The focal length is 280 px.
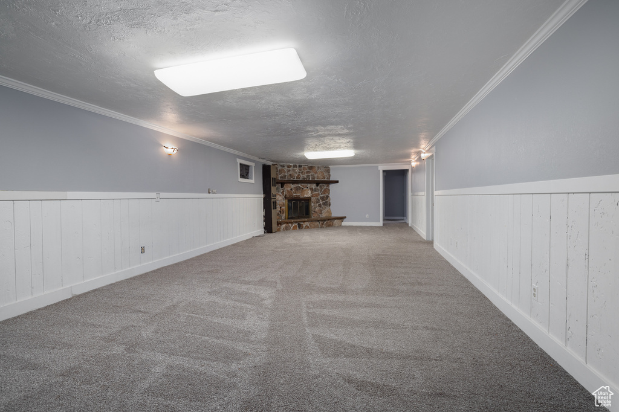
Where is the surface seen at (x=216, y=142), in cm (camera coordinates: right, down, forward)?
(-178, -122, 530)

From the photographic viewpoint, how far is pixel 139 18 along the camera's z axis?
1659mm

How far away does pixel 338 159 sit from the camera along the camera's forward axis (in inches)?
320

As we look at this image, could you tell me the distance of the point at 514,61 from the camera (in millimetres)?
2137

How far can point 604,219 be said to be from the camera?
4.46ft

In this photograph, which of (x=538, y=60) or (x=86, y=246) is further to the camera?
(x=86, y=246)

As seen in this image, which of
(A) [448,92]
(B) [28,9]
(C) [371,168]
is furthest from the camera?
(C) [371,168]

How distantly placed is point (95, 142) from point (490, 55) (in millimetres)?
4054

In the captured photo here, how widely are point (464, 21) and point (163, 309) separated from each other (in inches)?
127

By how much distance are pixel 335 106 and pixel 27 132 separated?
3.07 metres

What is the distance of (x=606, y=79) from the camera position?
1.35 metres

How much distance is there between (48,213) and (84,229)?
398 mm

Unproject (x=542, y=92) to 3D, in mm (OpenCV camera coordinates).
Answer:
(1541, -749, 1835)

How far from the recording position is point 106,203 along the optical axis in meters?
3.38

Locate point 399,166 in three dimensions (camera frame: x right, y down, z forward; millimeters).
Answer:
(2959, -1305, 9148)

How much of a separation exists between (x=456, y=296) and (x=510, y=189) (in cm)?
119

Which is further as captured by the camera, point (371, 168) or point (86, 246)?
point (371, 168)

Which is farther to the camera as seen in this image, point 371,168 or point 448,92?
point 371,168

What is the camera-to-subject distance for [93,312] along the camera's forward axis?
8.31 feet

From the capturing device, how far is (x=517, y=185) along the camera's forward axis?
84.3 inches

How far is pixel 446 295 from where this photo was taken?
284 cm

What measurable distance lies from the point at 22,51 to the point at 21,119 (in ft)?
3.00

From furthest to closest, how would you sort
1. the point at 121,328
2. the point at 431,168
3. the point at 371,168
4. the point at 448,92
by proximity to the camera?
the point at 371,168 → the point at 431,168 → the point at 448,92 → the point at 121,328
